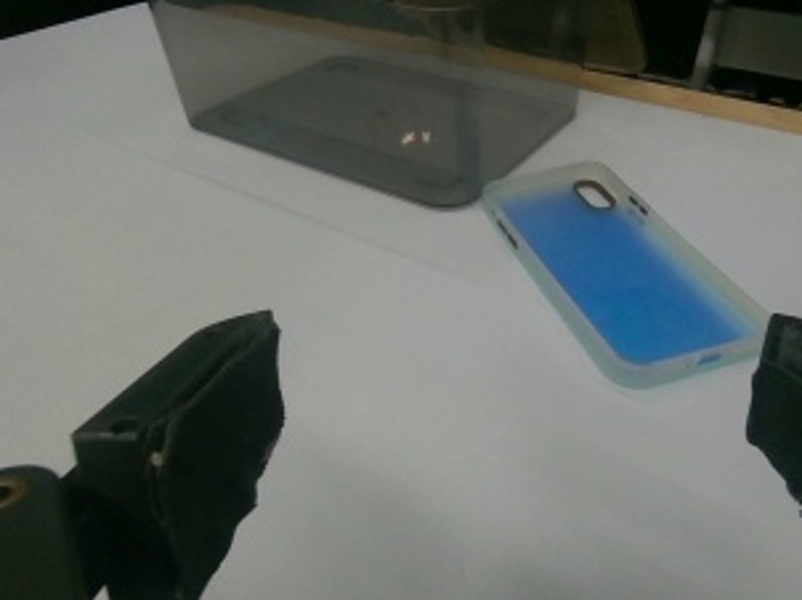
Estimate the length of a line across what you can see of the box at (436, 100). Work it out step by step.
Actual span ≈ 24.8 cm
Endpoints: (184, 100), (574, 100)
Span in pixels = 574 − 184 = 390 px
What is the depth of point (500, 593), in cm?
15.7
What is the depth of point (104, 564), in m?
0.064
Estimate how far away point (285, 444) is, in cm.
19.5
